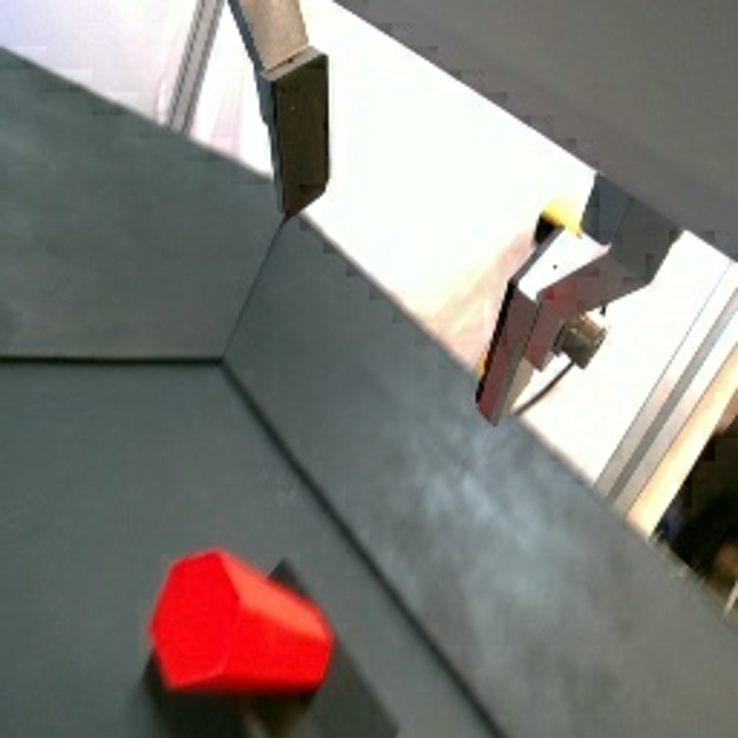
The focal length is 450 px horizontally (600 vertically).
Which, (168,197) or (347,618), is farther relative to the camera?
(168,197)

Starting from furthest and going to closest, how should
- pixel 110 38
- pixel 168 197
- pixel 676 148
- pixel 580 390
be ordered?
pixel 110 38 > pixel 580 390 > pixel 168 197 > pixel 676 148

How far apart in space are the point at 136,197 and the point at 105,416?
19.0 centimetres

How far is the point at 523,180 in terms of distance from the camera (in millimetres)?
585

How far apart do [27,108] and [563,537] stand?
584 mm

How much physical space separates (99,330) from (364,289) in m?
0.307

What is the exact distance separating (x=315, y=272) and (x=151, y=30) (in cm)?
63.1

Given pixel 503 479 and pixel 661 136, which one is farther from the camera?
pixel 503 479

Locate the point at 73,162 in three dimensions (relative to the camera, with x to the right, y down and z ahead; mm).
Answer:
(-277, -152, 431)

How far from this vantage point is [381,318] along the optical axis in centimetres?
57.0

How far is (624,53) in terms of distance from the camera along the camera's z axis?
0.063 meters

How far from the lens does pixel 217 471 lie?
430 millimetres

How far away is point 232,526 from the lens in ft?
1.280

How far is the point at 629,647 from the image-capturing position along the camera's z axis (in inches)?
15.58

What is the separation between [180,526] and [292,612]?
0.153 m

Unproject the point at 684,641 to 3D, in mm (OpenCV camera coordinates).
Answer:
(287, 179, 395)

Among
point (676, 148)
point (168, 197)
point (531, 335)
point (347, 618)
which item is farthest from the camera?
point (168, 197)

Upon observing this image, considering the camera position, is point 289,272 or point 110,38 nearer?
point 289,272

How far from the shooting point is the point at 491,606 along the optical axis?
0.417 m

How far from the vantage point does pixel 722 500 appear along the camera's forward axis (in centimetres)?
324.4

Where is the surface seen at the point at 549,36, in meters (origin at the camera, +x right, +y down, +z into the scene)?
(0.029, -0.039, 0.069)

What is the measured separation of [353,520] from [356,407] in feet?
0.329

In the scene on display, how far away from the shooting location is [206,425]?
47.0cm
